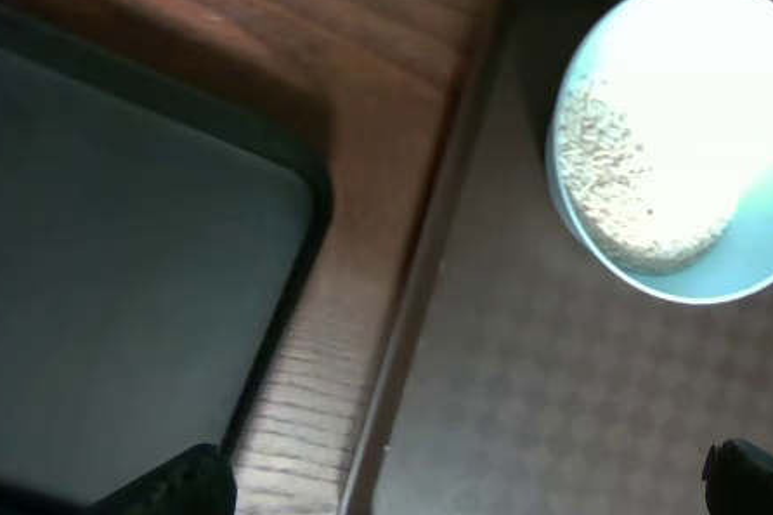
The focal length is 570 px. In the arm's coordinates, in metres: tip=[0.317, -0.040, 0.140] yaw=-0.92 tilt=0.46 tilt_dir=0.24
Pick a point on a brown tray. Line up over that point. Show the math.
Brown tray: at (567, 385)
Where the gripper would land: (394, 341)
Offset right in the picture ≈ 0.078 m
Offset up in the picture ≈ -0.021 m
Picture right, in the arm's axes = (cos(yaw), sin(yaw)) = (cos(-0.92), sin(-0.92)) = (0.606, -0.796)
Picture up, in the arm's axes = (-sin(yaw), cos(yaw)) = (0.796, 0.606)
Move = offset right × picture right + offset up × picture up = 0.078 × (0.606, -0.796) + (-0.021) × (0.796, 0.606) = (0.031, -0.075) m
Goal = tip + move = (0.317, -0.040) + (0.031, -0.075) = (0.348, -0.115) m
Length of the move = √(0.031² + (-0.075)²) = 0.081 m
Lined up to begin with (within 0.02 m)? 0.081 ≥ 0.02, so no
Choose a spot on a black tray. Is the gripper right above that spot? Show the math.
Black tray: at (120, 207)
Where the gripper would land: (394, 341)
Offset right in the picture ≈ -0.107 m
Offset up in the picture ≈ 0.055 m
Picture right, in the arm's axes = (cos(yaw), sin(yaw)) = (cos(-0.92), sin(-0.92)) = (0.606, -0.796)
Picture up, in the arm's axes = (-sin(yaw), cos(yaw)) = (0.796, 0.606)
Move = offset right × picture right + offset up × picture up = -0.107 × (0.606, -0.796) + 0.055 × (0.796, 0.606) = (-0.021, 0.119) m
Goal = tip + move = (0.317, -0.040) + (-0.021, 0.119) = (0.296, 0.079) m
Length of the move = √((-0.021)² + 0.119²) = 0.121 m
Lined up (within 0.02 m)? 0.121 ≥ 0.02, so no
